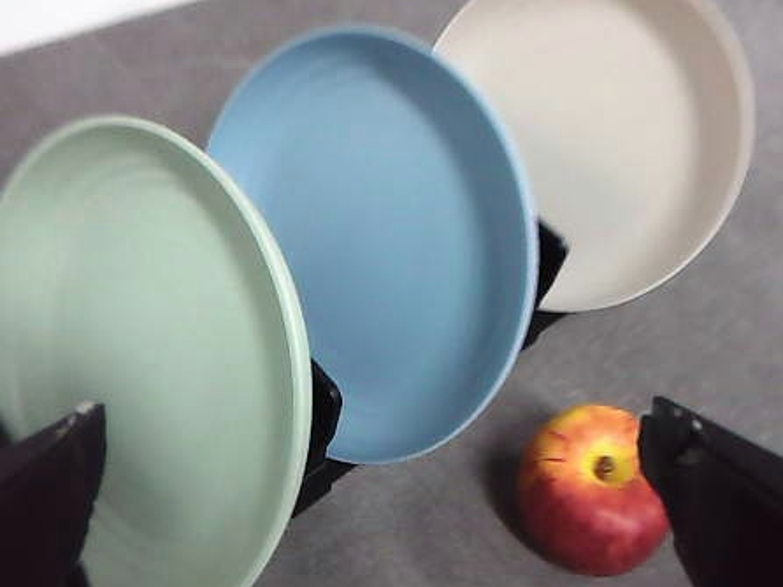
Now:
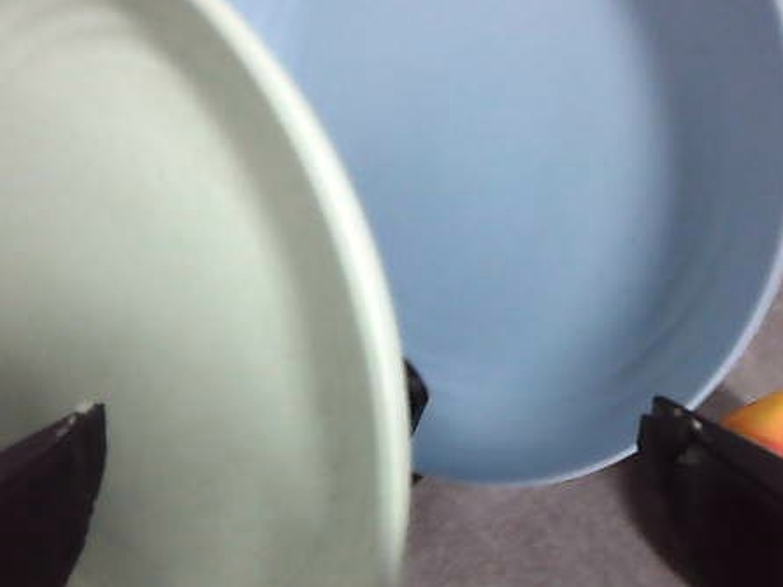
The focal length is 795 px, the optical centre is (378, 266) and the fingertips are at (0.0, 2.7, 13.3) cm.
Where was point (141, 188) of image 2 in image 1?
[172, 270]
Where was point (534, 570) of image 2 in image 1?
[420, 533]
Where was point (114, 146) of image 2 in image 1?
[158, 246]
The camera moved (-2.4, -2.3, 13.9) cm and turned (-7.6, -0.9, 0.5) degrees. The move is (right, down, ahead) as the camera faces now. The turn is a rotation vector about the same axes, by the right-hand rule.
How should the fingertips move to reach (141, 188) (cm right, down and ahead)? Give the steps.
In image 1: (172, 270)
Lens distortion: small
With the camera's turn undone = (172, 270) rotated by (7.6, 0.9, -0.5) degrees = (183, 166)
Shift in x = 183 - 141 = 42 px
Pixels from centre = 183 - 378 = -195 px
Depth = (focal length × move right - pixels from centre × move ahead) / shift = (795 × (-2.4) - (-195) × 13.9) / 42 = (-1908 - (-2710.5)) / 42 = 802.5 / 42 = 19.1 cm
Right of the camera = (x - centre x) × depth / focal length = (141 - 378) × 19.1 / 795 = -5.7 cm
Down from the camera = (y - centre y) × depth / focal length = (188 - 266) × 19.1 / 795 = -1.9 cm
Offset = (right, down, depth) - fingertips = (-5.7, -1.9, 19.1) - (0.0, 2.7, 13.3) = (-5.7, -4.6, 5.8) cm
Would the fingertips close on that exact spot? no
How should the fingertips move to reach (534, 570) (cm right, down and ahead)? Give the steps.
In image 1: (420, 533)
Lens distortion: small
With the camera's turn undone = (420, 533) rotated by (7.6, 0.9, -0.5) degrees = (433, 420)
Shift in y = 420 - 570 = -150 px
Pixels from centre = 420 - 266 = 154 px
Depth = (focal length × move down - pixels from centre × move ahead) / shift = (795 × (-2.3) - 154 × 13.9) / (-150) = (-1828.5 - 2140.6) / (-150) = -3969.1 / (-150) = 26.5 cm
Right of the camera = (x - centre x) × depth / focal length = (534 - 378) × 26.5 / 795 = 5.2 cm
Down from the camera = (y - centre y) × depth / focal length = (570 - 266) × 26.5 / 795 = 10.1 cm
Offset = (right, down, depth) - fingertips = (5.2, 10.1, 26.5) - (0.0, 2.7, 13.3) = (5.2, 7.4, 13.2) cm
Would the fingertips close on that exact spot? no
